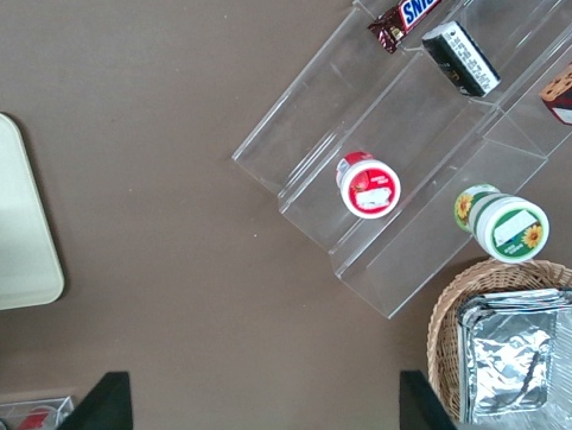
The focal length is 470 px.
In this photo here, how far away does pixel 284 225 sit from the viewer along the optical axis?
1.999 feet

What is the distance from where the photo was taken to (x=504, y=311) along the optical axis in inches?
22.49

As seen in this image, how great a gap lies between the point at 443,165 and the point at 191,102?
0.311m

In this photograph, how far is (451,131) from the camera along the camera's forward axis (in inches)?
22.73

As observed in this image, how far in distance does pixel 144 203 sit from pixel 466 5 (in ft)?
1.446

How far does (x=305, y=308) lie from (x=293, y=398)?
14.5 cm

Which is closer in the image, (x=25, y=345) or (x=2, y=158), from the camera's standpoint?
(x=2, y=158)

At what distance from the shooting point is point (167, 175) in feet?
1.930

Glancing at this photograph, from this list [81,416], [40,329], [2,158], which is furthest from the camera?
[40,329]

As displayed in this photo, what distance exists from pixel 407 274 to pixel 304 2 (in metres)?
0.329

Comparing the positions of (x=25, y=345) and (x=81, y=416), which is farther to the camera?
(x=25, y=345)

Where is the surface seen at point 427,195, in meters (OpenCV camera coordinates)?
(0.171, -0.024, 0.563)

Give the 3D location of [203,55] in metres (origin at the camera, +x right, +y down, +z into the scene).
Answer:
(-0.095, -0.185, 0.548)

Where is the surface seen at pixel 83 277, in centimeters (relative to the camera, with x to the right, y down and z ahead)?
(-26.5, 8.2, 62.6)

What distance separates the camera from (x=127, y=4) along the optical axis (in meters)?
0.532

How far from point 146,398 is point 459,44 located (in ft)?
1.990

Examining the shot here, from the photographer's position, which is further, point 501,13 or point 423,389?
point 501,13

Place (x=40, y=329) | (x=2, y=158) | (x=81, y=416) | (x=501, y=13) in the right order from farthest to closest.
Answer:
(x=40, y=329) → (x=2, y=158) → (x=501, y=13) → (x=81, y=416)

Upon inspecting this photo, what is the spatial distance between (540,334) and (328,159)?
0.342 m

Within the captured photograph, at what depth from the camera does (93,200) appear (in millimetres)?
596

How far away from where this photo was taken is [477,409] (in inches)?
23.58

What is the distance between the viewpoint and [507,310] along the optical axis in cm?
57.1

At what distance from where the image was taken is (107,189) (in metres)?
0.593
